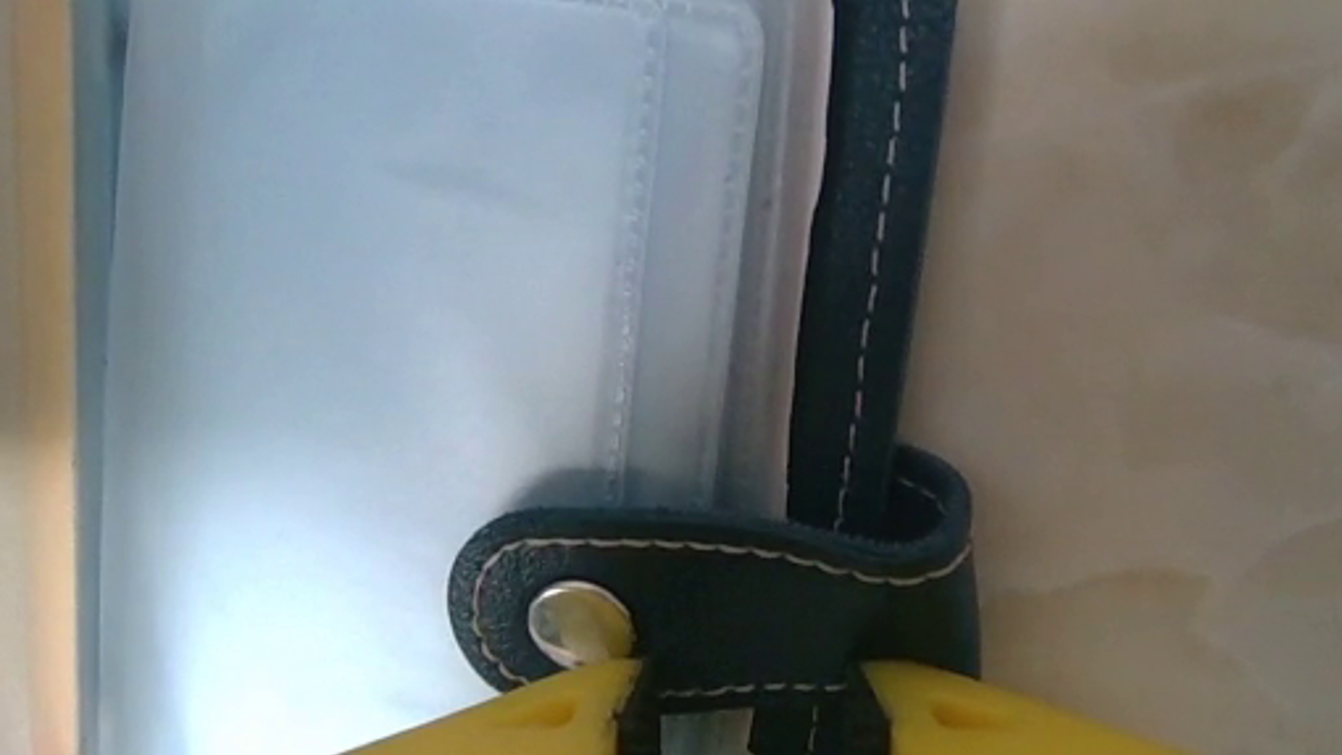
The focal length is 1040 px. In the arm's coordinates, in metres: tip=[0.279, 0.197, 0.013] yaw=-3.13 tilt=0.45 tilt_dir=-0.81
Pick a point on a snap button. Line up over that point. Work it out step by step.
Snap button: pixel (577, 622)
Going straight down, the gripper lands at: (757, 710)
Gap right in the picture ~ -0.014 m
Gap up in the picture ~ 0.010 m
Picture right, in the arm's axes = (cos(yaw), sin(yaw)) = (cos(-3.13), sin(-3.13)) = (-1.000, -0.012)
Picture up, in the arm's axes = (-sin(yaw), cos(yaw)) = (0.012, -1.000)
Move = gap right * picture right + gap up * picture up = -0.014 * (-1.000, -0.012) + 0.010 * (0.012, -1.000) = (0.014, -0.010) m
Goal = tip + move = (0.279, 0.197) + (0.014, -0.010) = (0.293, 0.187) m
Distance to move = sqrt(0.014**2 + (-0.010)**2) = 0.017 m
Already lined up (within 0.02 m)? 0.017 < 0.02, so yes
